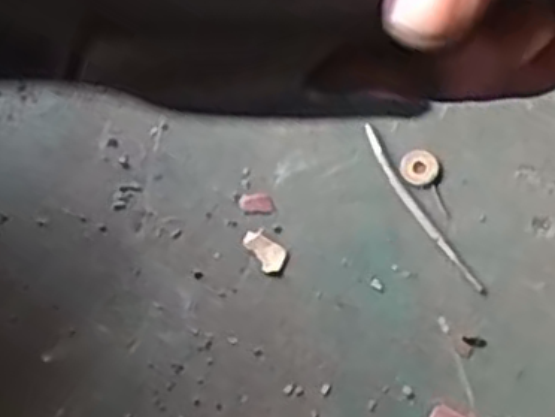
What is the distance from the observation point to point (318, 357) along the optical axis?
424mm

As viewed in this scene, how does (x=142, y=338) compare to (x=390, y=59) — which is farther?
(x=142, y=338)

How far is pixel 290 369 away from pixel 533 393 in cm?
10.6

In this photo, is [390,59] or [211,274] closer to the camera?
[390,59]

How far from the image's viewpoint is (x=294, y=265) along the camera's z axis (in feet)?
1.426

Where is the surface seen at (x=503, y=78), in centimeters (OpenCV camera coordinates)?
(6.0, -3.4, 25.1)

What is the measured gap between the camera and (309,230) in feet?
1.443

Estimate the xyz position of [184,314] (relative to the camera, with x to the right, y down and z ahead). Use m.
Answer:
(-0.041, 0.047, 0.430)

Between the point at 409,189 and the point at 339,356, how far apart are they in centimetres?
8.4

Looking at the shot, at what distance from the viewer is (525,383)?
0.419 m

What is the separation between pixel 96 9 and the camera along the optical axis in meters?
0.197

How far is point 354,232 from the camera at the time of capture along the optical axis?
44.0 cm

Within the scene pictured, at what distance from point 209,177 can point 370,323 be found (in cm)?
10.0

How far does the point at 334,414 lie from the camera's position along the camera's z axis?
416 millimetres

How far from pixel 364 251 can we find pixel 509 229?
0.222 feet

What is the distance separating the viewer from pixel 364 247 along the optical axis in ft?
1.434

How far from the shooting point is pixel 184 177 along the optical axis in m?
0.448

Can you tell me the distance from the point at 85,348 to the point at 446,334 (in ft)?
0.523

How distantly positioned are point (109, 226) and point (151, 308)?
4.3cm

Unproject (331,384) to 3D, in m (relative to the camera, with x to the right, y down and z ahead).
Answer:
(0.024, 0.076, 0.420)
